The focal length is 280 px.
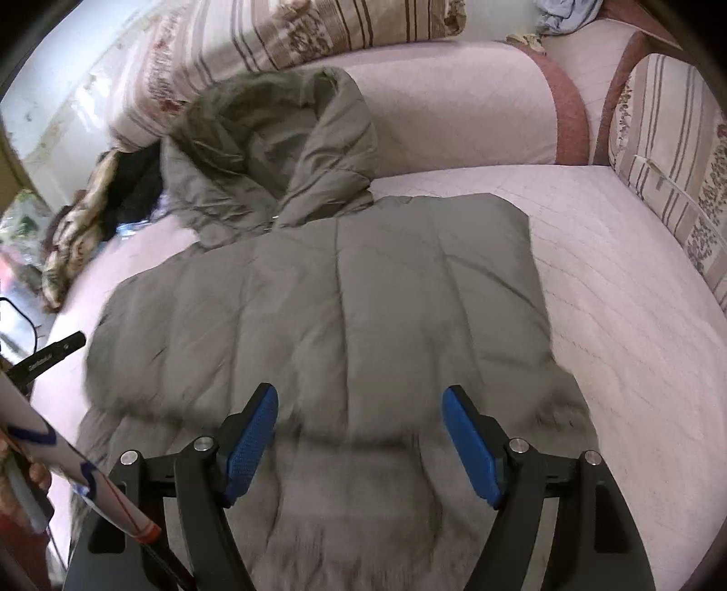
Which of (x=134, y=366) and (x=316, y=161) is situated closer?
(x=134, y=366)

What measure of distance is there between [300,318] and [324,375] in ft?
0.126

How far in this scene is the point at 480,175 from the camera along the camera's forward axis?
0.350 meters

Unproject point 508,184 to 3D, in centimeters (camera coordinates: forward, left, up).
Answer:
(32.4, -21.1, 18.3)

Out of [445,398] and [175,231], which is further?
[175,231]

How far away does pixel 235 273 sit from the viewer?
0.193m

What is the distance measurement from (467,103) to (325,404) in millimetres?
435

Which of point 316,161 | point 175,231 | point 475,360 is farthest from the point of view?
point 175,231

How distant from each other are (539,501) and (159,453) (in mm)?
252

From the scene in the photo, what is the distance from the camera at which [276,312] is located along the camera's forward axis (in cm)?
16.6

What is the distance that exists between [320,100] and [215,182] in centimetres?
16.9

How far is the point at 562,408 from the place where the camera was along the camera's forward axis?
130mm

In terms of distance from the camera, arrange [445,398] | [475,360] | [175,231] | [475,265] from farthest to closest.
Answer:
[175,231] → [475,265] → [475,360] → [445,398]

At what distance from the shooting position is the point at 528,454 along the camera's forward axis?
0.206 ft

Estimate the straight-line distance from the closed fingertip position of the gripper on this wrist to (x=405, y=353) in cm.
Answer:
3.0

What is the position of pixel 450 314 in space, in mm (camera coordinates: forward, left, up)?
(147, -49, 0)

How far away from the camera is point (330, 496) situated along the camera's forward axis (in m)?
0.131

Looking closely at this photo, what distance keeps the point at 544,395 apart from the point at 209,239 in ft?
1.194

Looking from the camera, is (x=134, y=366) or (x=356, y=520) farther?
(x=134, y=366)

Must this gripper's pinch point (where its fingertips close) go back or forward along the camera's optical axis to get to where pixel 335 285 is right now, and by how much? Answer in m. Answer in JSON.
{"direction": "forward", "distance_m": 0.038}

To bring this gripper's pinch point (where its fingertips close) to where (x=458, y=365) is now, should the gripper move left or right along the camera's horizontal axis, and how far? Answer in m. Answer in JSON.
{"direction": "right", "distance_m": 0.050}

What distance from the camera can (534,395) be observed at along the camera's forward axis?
12.8 centimetres

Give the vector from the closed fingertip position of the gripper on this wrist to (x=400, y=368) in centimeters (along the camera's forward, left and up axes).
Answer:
(0.9, -2.0, 0.9)

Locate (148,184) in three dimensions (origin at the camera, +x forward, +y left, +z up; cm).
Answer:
(46.1, 49.3, 30.3)

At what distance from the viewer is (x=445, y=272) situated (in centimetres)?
15.9

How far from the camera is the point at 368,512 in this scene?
121 mm

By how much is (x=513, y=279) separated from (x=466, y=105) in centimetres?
33.3
